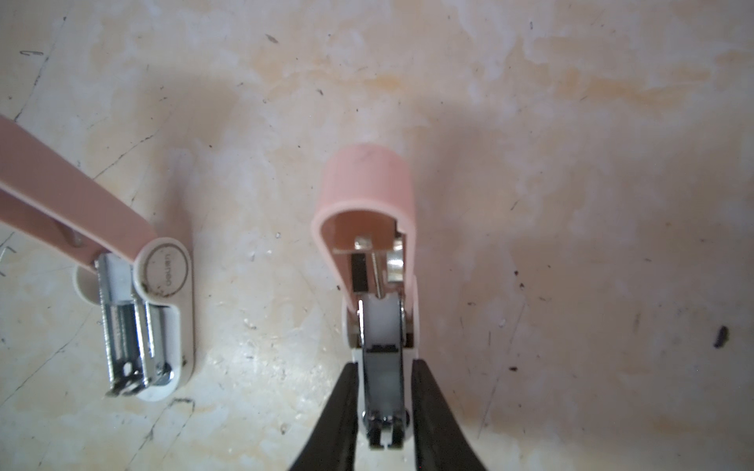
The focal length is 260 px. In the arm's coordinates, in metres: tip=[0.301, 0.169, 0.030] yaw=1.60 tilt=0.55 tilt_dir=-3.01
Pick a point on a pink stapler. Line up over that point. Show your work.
Pink stapler: at (132, 275)
Going straight down, the gripper lands at: (379, 380)
Error right in the image ≈ -0.098 m
Error up in the image ≈ 0.034 m
Image right, in the arm's axes = (cos(yaw), sin(yaw)) = (cos(1.60), sin(1.60)) = (-0.029, 1.000)
Image up, in the arm's axes = (-sin(yaw), cos(yaw)) = (-1.000, -0.029)
Move = error right × image right + error up × image up = -0.098 × (-0.029, 1.000) + 0.034 × (-1.000, -0.029) = (-0.031, -0.099) m
New position = tip + move = (0.301, 0.169) + (-0.031, -0.099) = (0.270, 0.070) m
Length of the move = √((-0.031)² + (-0.099)²) = 0.104 m
Lined up before the move (within 0.02 m)? 0.104 ≥ 0.02, so no
